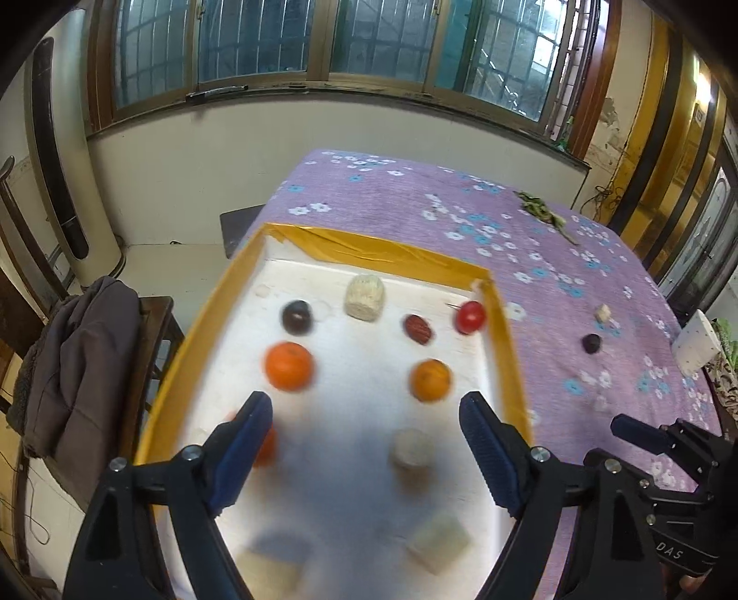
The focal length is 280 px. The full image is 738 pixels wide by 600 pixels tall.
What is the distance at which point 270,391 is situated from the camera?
0.611 feet

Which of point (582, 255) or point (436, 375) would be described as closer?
point (436, 375)

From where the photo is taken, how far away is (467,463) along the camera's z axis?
174 millimetres

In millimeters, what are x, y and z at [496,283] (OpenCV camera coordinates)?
(159, -41, 313)

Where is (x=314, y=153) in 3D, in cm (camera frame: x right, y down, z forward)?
(-10.4, -34.0, 51.3)

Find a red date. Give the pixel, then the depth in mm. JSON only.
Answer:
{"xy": [418, 327], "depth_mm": 232}

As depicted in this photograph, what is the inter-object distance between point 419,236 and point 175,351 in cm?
66.9

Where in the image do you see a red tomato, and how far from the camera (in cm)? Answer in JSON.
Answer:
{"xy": [469, 317], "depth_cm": 23.7}

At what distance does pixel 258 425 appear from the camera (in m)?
0.095

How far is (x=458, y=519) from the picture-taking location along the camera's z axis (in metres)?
0.146

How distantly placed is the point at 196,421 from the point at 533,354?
0.300 m

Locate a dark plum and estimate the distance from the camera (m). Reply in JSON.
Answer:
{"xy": [296, 316], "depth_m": 0.210}

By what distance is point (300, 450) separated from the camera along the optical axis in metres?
0.164

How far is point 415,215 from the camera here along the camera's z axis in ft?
1.262

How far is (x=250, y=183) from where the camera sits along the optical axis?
1159 millimetres

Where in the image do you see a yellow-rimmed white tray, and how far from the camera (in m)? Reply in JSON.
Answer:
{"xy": [505, 351], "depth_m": 0.208}

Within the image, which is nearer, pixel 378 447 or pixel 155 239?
pixel 378 447

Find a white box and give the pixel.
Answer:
[694,344]

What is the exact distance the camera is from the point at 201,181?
1.121 meters

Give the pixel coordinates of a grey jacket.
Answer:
[79,365]

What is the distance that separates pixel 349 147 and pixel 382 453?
3.929ft

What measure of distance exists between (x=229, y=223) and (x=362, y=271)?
0.721 meters

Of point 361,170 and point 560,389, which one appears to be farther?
point 361,170
